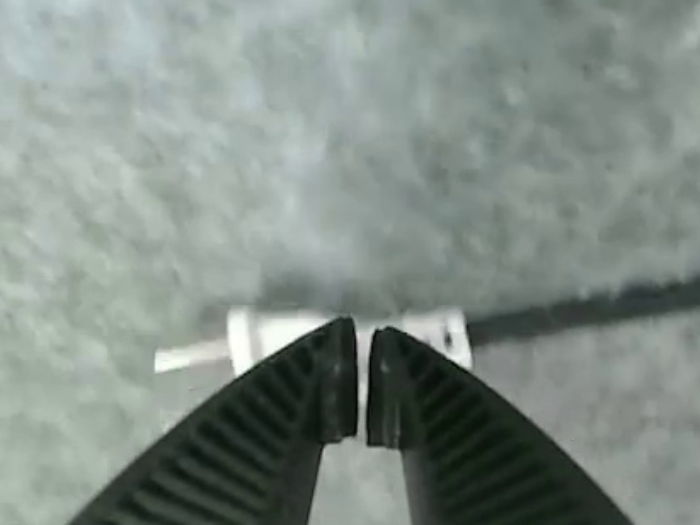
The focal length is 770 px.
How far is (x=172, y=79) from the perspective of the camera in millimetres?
114

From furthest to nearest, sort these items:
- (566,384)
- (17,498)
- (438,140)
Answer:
(17,498) → (566,384) → (438,140)

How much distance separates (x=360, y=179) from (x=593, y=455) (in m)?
0.075

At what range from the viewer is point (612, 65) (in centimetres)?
10.4

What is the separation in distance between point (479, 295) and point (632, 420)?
1.63 inches

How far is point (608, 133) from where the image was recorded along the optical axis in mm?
111

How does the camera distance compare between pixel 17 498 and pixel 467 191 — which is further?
pixel 17 498

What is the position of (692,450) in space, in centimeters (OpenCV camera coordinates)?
(6.6, 3.7, 14.6)

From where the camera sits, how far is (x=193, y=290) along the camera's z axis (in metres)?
0.137

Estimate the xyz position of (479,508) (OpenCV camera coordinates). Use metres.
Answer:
(0.015, 0.029, 0.091)

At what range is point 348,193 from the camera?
0.122 metres

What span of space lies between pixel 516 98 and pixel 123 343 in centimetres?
8.4

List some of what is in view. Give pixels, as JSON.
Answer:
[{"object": "white plug", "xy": [273, 338]}]

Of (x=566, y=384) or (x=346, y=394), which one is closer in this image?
(x=346, y=394)

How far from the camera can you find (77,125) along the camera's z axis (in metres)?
0.121

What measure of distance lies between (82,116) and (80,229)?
0.069 feet

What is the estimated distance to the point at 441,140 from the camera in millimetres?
115

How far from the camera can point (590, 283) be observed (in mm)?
126
